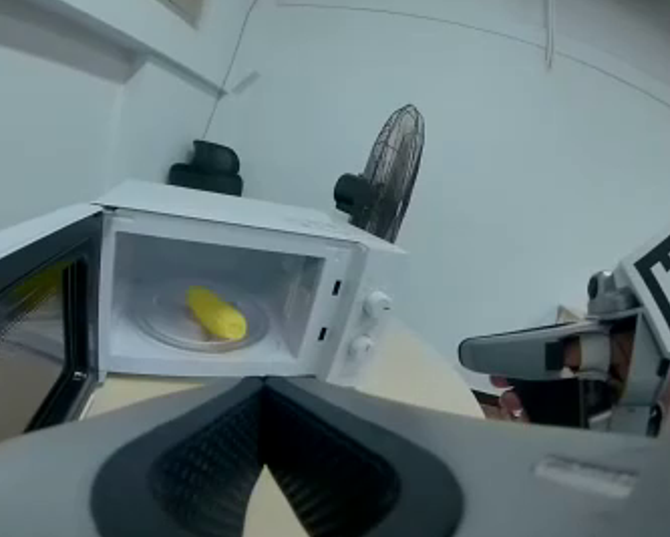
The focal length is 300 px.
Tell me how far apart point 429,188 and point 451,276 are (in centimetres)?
50.0

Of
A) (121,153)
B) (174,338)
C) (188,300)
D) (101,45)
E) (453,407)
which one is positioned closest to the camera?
(174,338)

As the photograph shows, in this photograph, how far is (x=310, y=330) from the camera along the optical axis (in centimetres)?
47.3

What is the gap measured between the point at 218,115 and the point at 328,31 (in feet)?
2.72

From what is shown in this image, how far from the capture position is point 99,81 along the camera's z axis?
0.81 meters

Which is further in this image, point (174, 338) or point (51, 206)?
point (51, 206)

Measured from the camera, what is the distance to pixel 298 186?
1688 millimetres

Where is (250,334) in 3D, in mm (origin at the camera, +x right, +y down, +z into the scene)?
(-140, 116, 501)

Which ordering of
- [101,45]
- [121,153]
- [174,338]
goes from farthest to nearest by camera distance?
[121,153]
[101,45]
[174,338]

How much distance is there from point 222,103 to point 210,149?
37.4 centimetres

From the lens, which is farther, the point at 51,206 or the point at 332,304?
the point at 51,206

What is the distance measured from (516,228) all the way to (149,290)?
5.819ft

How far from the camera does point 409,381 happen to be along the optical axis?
24.39 inches

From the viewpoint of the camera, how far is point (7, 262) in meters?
0.11

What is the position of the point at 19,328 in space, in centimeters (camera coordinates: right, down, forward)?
(-23.0, 5.5, 15.0)

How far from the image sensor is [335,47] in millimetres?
1487

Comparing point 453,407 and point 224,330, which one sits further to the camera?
point 453,407

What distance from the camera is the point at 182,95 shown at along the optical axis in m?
1.21

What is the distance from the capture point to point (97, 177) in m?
0.99

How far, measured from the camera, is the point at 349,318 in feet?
1.50

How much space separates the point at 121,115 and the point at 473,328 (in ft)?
7.02

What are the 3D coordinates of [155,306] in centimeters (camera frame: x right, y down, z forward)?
(-31.2, 7.6, 47.7)

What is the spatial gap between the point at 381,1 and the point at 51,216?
1.99 meters
